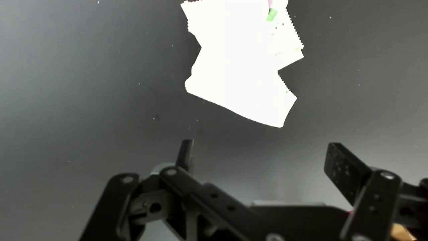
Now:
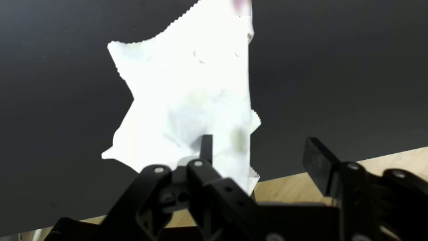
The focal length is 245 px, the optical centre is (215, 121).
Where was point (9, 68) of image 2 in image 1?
[38, 177]
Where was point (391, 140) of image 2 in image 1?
out of view
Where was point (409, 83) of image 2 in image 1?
out of view
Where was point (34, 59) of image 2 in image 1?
[59, 165]
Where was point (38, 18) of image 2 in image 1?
[49, 130]
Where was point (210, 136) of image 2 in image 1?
moved
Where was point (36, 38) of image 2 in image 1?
[54, 147]
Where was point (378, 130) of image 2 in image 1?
out of view
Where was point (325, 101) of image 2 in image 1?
[387, 138]
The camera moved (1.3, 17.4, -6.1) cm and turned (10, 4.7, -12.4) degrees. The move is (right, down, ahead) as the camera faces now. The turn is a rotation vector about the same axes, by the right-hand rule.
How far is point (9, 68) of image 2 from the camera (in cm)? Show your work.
Match in image 1: (38, 177)
Lens distortion: small
Without the rotation = (38, 177) rotated by (-10, -4.7, 12.4) degrees = (-18, 182)
Disparity in y = 182 − 68 = 114 px
Pixels from centre = 182 − 121 = 61 px
Depth = (focal length × move down − pixels from centre × move ahead) ÷ disparity = (245 × 17.4 − 61 × (-6.1)) ÷ 114 = (4263 − (-372.1)) ÷ 114 = 4635.1 ÷ 114 = 40.7 cm
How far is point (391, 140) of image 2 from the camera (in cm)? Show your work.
Match in image 1: out of view, so can't triangulate
Depth ≈ 46.3 cm
